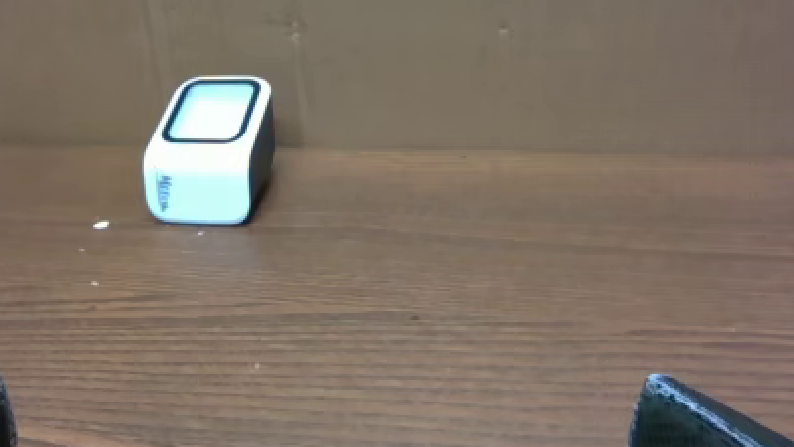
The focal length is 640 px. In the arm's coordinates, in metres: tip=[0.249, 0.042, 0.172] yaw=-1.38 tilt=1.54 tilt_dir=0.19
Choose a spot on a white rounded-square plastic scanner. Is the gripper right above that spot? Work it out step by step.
White rounded-square plastic scanner: at (212, 147)
Going straight down, the gripper lands: below the picture
Gap right in the picture ≈ -0.095 m
Gap up in the picture ≈ 0.406 m
Picture right, in the arm's axes = (cos(yaw), sin(yaw)) = (cos(-1.38), sin(-1.38)) = (0.190, -0.982)
Picture up, in the arm's axes = (-sin(yaw), cos(yaw)) = (0.982, 0.190)
Move = gap right × picture right + gap up × picture up = -0.095 × (0.190, -0.982) + 0.406 × (0.982, 0.190) = (0.381, 0.170) m
Goal = tip + move = (0.249, 0.042) + (0.381, 0.170) = (0.630, 0.212) m
Distance to move = √(0.381² + 0.170²) = 0.417 m
Lined up (within 0.02 m)? 0.417 ≥ 0.02, so no
